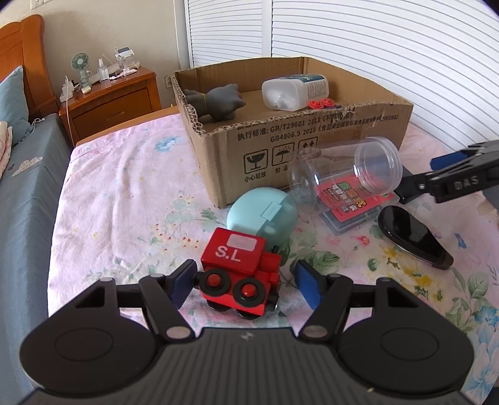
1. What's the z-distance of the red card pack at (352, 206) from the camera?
19.0 cm.
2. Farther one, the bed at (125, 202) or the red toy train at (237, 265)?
The bed.
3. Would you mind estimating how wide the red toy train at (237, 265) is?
4.8 cm.
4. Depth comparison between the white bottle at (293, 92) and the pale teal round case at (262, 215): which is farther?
The white bottle.
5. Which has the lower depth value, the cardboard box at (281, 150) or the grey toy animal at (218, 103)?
The cardboard box.
